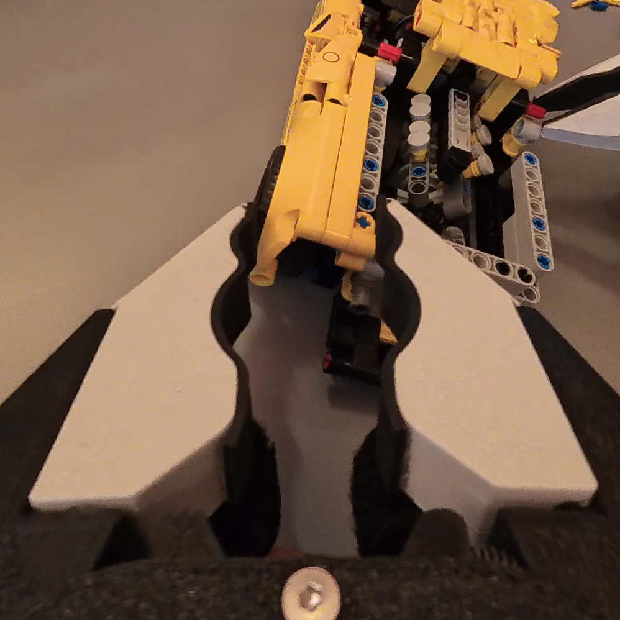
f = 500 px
(1) How far does the camera sit from the half-built yellow brick car at pixel 420,107, in cm? Digits only.
Solution: 18.1
(2) How far is the half-built yellow brick car at pixel 420,107 to pixel 84,209, in cm? Digits only.
Solution: 12.9
(3) How much distance lies between the grey counter at pixel 50,43 and pixel 355,456, point to point, in cm? Digits only.
Solution: 20.8
(4) What's the z-distance of the grey counter at pixel 50,43 from the camera, in cm? Digits only.
Solution: 20.5
(5) From the camera, how far is pixel 413,325, in cm? Digits only.
Solution: 9.4
(6) Pixel 355,456 is how far from the camera, in cm? Digits only.
Solution: 16.7
